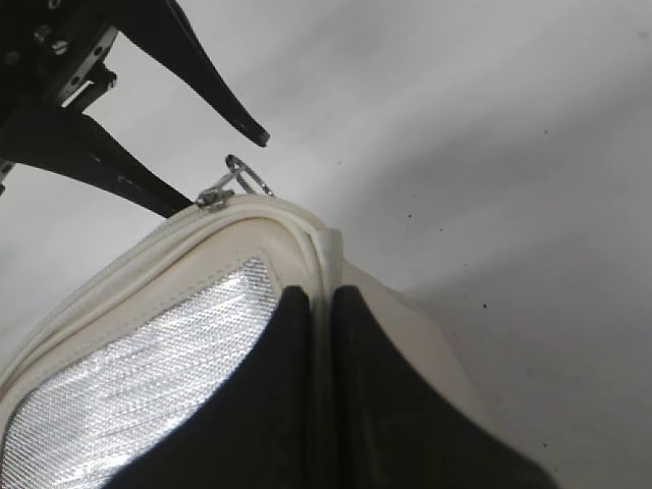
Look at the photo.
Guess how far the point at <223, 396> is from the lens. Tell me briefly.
Roughly 0.076 metres.

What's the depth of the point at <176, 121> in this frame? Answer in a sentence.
The depth is 0.385 metres.

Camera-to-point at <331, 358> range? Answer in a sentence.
It's about 0.101 metres away.

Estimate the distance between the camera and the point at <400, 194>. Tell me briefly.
Maybe 0.269 metres.

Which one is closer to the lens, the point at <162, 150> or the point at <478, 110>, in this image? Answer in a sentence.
The closer one is the point at <478, 110>.

